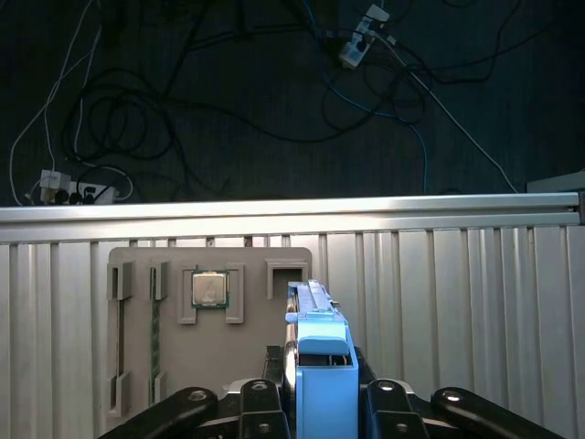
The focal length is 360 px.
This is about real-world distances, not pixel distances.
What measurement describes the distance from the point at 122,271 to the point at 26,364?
146 mm

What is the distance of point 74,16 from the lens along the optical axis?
117.1 cm

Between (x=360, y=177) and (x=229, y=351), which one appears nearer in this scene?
(x=229, y=351)

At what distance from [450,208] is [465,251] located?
51mm

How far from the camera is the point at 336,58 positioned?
3.970ft

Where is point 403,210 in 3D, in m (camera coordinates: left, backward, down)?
(-0.121, -0.393, -0.014)

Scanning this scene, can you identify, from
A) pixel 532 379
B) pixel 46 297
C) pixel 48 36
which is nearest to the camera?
pixel 46 297

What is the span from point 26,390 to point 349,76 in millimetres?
1172

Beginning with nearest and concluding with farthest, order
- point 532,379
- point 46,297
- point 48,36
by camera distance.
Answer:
1. point 46,297
2. point 532,379
3. point 48,36

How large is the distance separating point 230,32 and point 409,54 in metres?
0.606

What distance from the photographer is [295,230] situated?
0.387 meters

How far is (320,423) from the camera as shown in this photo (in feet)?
0.374

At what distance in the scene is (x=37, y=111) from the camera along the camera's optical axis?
1.153 meters

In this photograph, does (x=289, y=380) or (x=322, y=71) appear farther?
(x=322, y=71)

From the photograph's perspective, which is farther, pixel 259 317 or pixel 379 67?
pixel 379 67

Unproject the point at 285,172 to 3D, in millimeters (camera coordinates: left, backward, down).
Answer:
(22, -1194, -170)

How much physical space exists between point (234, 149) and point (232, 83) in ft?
0.716

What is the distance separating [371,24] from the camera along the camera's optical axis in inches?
47.82

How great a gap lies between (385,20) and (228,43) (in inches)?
21.04

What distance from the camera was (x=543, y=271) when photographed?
1.313 feet

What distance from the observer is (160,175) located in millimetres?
1170

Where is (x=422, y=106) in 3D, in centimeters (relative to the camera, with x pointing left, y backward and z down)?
(-44.1, -122.0, -39.7)

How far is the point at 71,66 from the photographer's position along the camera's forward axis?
1.164 metres
